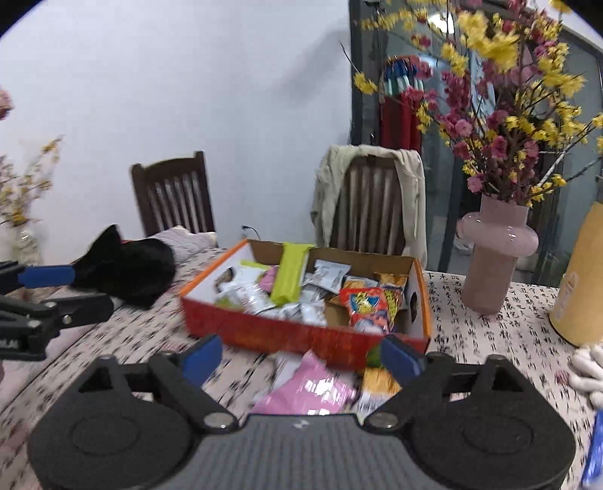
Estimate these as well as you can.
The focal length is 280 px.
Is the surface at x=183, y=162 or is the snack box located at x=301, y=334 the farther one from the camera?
It's the surface at x=183, y=162.
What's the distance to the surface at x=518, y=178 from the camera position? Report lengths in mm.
The surface at x=518, y=178 sits about 325 mm away.
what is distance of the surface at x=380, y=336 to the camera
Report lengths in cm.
Around 28.6 cm.
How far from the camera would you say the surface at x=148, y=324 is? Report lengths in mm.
I'd estimate 404 mm.
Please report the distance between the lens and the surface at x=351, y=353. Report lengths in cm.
30.9 cm from the camera.
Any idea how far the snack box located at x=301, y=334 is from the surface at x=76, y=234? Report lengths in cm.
~75.0 cm
